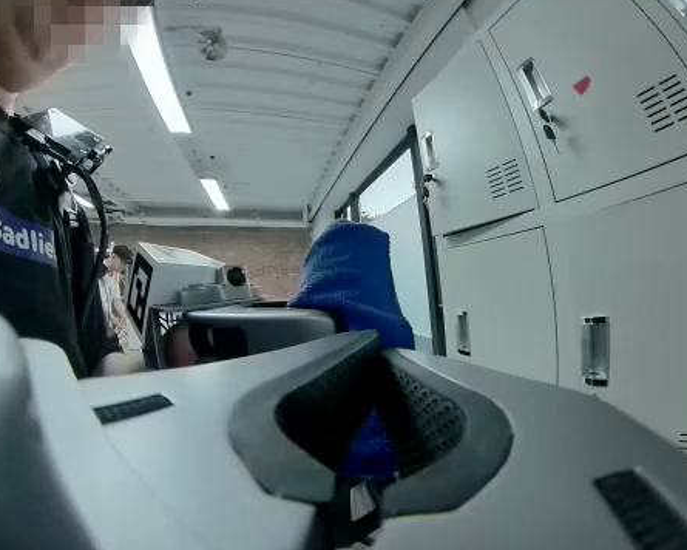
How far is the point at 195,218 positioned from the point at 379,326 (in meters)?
4.86

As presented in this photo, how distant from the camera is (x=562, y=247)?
263mm

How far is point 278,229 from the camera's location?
15.090 feet

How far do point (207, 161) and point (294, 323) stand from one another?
349.9 cm

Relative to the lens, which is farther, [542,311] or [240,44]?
[240,44]

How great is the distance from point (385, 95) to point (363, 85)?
26.9cm

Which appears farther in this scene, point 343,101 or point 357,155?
point 357,155

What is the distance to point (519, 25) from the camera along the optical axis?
20.2 centimetres

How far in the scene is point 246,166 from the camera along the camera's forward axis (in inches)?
114.63

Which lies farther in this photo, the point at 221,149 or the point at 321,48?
the point at 221,149

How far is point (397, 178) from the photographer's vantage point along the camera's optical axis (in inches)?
93.27

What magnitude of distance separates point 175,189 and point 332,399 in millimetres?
4415

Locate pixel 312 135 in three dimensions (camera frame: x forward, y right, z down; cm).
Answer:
(232.7, -39.4, -153.9)

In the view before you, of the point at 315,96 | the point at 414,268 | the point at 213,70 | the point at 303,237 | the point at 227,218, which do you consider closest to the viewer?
the point at 213,70

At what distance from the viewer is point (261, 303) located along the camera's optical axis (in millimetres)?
199

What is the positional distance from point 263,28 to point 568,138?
1878mm

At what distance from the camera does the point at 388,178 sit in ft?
8.43

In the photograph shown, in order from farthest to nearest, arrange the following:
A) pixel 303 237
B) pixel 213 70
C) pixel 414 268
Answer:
pixel 303 237 > pixel 414 268 > pixel 213 70

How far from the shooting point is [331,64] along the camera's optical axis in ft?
4.46

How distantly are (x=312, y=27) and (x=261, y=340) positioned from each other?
1892 millimetres

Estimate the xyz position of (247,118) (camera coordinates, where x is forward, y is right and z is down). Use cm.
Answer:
(197.6, -102.9, -151.1)

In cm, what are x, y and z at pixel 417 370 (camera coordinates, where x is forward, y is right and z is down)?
(8.7, 2.7, 3.8)

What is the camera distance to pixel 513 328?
37.0cm
